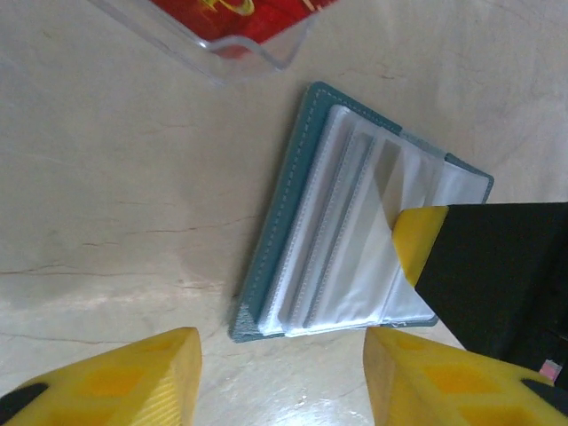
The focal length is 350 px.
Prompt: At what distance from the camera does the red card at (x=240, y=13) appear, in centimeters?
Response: 8.5 centimeters.

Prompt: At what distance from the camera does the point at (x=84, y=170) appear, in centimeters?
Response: 9.6 centimeters.

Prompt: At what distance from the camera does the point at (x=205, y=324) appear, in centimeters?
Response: 13.6 centimeters.

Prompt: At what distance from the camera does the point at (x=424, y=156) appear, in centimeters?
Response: 16.4 centimeters.

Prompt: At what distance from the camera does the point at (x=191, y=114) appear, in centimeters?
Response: 10.7 centimeters.

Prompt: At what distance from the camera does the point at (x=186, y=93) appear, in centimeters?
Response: 10.4 centimeters.

